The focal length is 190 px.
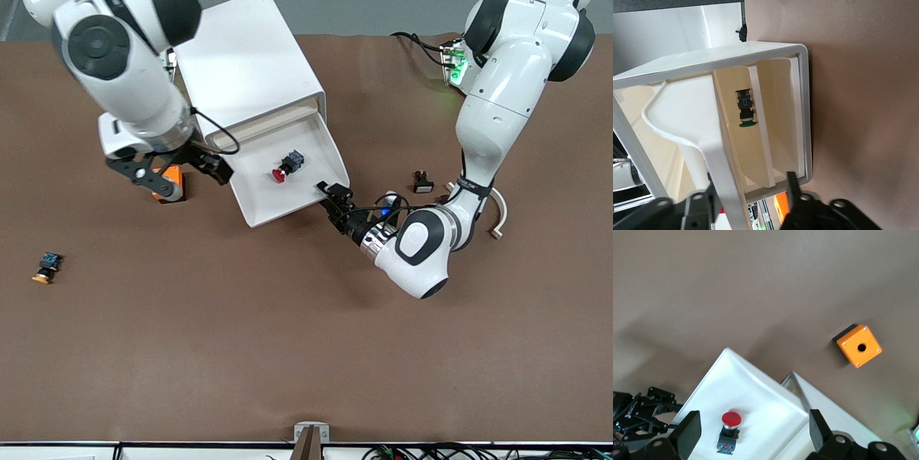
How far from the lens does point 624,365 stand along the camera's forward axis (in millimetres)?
501

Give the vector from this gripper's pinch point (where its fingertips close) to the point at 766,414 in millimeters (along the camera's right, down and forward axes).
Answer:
(9, 82, 216)

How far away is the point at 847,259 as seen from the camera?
1.471 ft

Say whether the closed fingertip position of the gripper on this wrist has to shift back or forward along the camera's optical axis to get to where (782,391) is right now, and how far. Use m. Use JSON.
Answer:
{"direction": "forward", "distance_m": 0.193}

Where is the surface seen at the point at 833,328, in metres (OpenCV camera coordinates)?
(0.175, -0.044, 0.489)

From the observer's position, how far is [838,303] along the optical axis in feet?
1.553

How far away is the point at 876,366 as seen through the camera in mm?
517

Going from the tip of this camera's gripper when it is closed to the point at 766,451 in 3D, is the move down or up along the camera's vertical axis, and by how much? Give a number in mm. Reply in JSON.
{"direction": "down", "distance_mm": 168}

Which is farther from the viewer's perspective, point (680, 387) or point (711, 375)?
point (680, 387)

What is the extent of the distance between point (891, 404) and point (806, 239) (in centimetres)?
52.2

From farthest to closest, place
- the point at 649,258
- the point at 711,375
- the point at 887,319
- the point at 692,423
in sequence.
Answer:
the point at 887,319 → the point at 649,258 → the point at 711,375 → the point at 692,423

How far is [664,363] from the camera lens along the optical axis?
0.502m

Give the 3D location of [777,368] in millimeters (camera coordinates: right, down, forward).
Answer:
(28, 63, 513)

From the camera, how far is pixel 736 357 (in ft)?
1.147

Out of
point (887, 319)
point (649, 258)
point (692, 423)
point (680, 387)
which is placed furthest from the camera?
point (680, 387)

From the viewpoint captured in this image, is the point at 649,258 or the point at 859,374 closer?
the point at 649,258

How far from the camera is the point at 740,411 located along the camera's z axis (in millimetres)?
377

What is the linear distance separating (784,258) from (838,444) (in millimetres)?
435

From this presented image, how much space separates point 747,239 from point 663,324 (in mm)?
301

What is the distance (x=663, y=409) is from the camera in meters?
0.416

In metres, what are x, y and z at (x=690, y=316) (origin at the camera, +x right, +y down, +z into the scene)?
(-0.198, -0.075, 0.474)

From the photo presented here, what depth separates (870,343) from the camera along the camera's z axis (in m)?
0.436

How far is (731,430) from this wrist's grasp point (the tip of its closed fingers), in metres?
0.220

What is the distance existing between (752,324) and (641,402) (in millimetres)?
301

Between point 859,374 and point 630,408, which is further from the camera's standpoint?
point 859,374

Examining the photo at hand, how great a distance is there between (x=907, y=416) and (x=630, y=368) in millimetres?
820

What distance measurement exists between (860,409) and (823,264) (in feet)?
1.400
